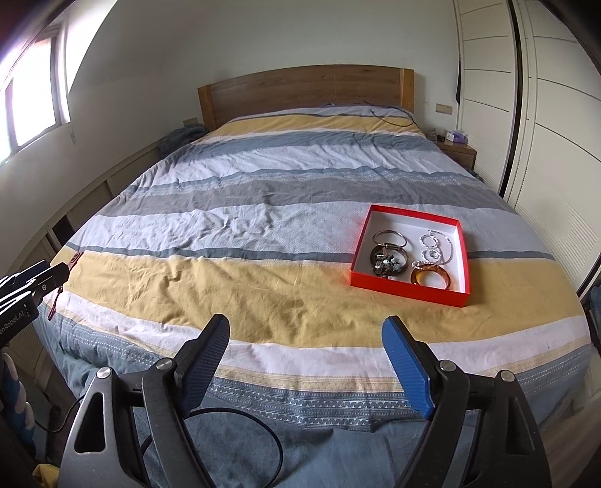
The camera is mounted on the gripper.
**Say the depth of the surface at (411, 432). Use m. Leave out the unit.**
0.191

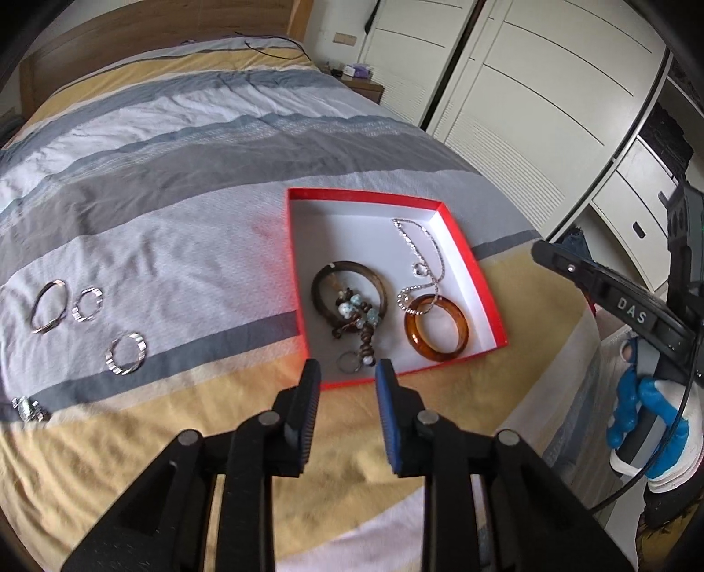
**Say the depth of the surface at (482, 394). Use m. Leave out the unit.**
0.240

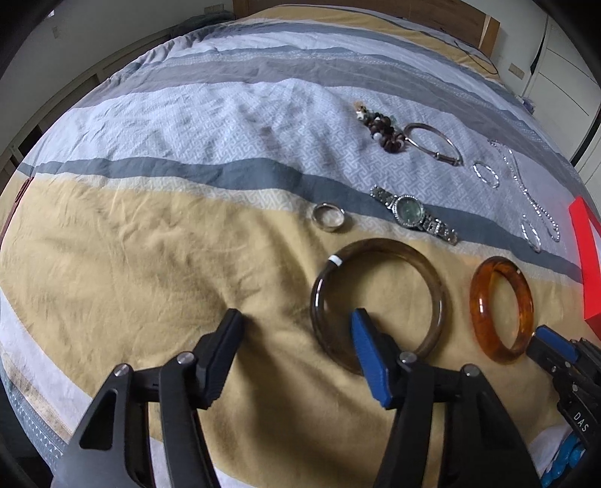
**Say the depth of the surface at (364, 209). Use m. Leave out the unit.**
0.143

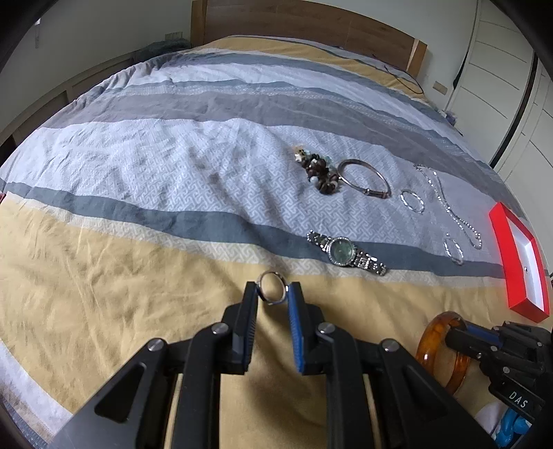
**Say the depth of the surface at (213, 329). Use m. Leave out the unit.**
0.075

